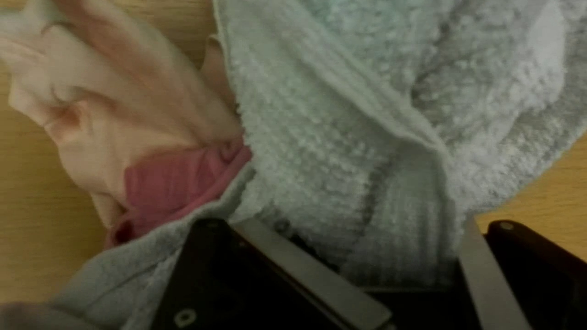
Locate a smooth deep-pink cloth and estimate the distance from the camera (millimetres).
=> (181, 180), 146 mm
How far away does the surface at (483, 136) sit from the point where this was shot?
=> 105 mm
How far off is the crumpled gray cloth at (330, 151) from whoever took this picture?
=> 103 mm
